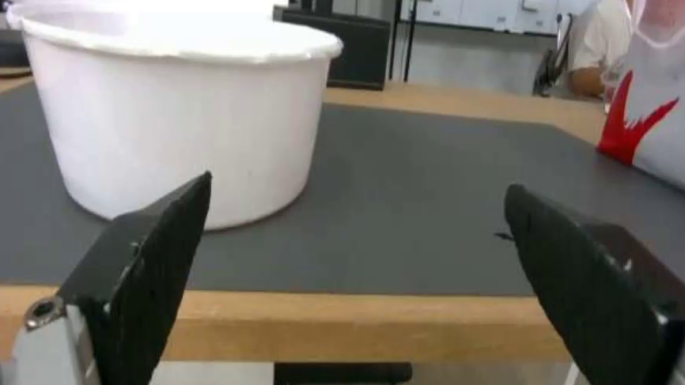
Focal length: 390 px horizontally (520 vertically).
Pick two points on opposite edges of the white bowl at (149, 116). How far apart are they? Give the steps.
True span ≈ 17.8 cm
Edge pixels: (44, 110), (316, 127)
Span in pixels = sqrt((316 - 44)^2 + (127 - 110)^2) = 273 px
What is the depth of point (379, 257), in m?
0.265
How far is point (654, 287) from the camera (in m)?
0.076
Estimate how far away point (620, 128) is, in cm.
49.9
